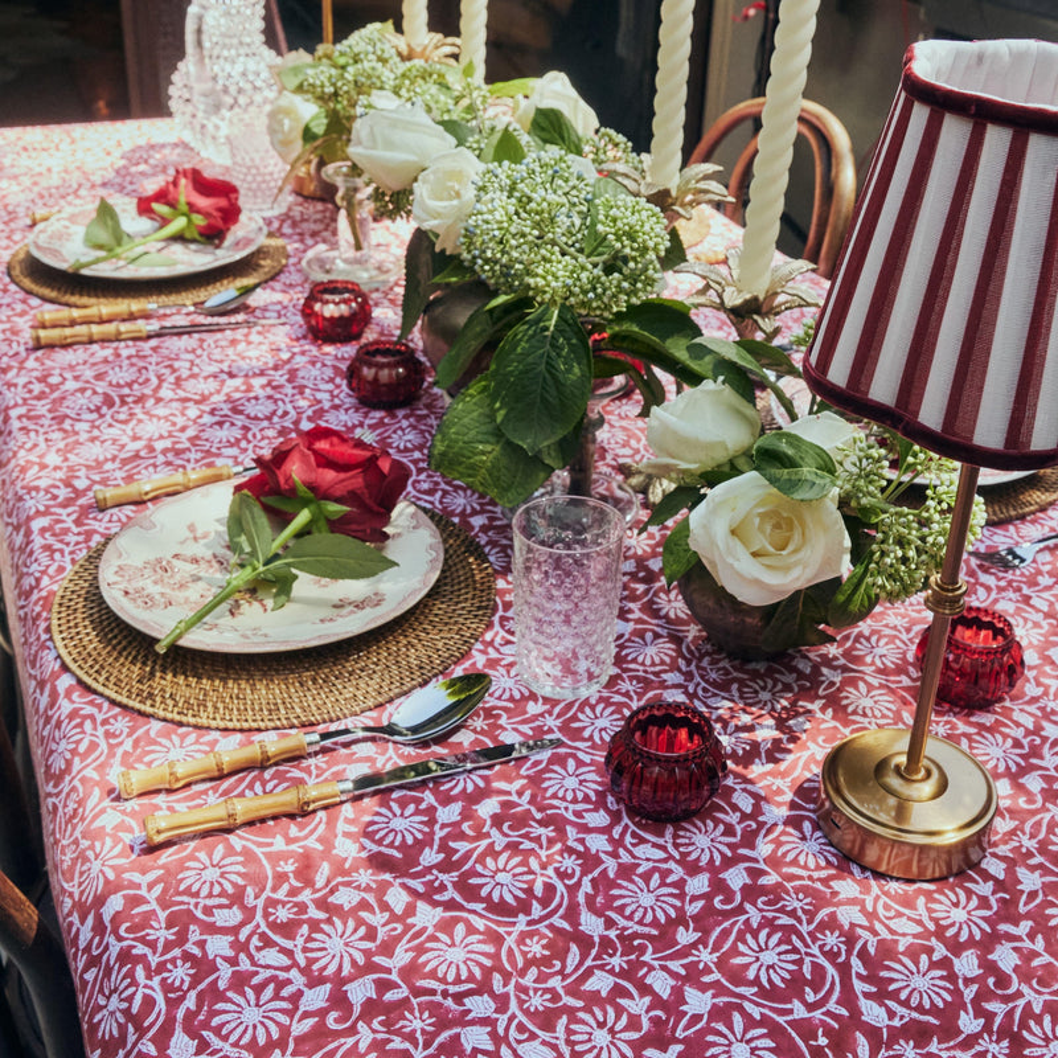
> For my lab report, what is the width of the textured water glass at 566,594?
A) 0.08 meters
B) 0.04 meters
A
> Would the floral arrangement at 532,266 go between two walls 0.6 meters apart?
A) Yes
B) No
A
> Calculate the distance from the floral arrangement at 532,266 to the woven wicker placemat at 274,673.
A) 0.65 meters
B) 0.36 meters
B
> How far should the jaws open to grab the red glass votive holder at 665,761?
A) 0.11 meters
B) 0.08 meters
B
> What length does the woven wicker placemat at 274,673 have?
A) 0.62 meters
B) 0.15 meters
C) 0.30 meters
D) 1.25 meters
C
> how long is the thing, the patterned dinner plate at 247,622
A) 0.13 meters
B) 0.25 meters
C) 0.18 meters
B
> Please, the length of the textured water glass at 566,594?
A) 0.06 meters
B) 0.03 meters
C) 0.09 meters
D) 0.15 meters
D
